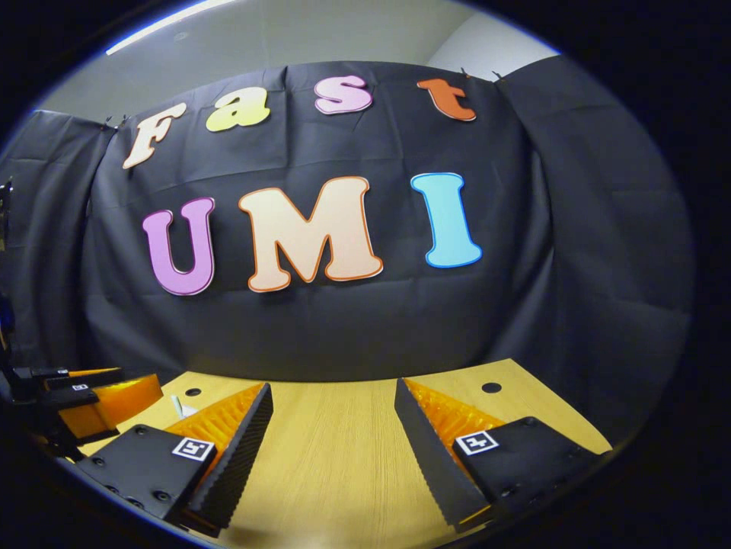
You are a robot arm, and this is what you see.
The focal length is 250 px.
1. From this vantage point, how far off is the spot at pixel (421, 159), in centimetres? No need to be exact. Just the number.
60
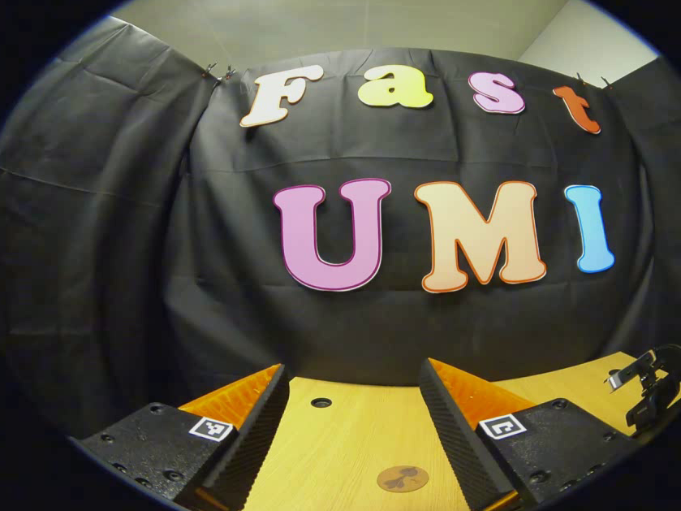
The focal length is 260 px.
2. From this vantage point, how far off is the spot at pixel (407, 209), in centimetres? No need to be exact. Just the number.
61
